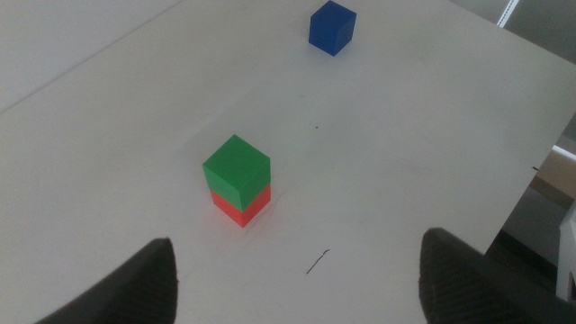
Horizontally in the image, is the blue cube at (333, 21) on the left or the right of the green cube at (237, 166)?

Right

Is the width of the green cube at (237, 166) over 0.03 m? Reply YES or NO.

YES

Toward the green cube at (237, 166), does the blue cube at (333, 21) need to move up or down in the image?

Down

Quick one: is the green cube at (237, 166) closer to the lens than the blue cube at (333, 21), or farther?

Closer

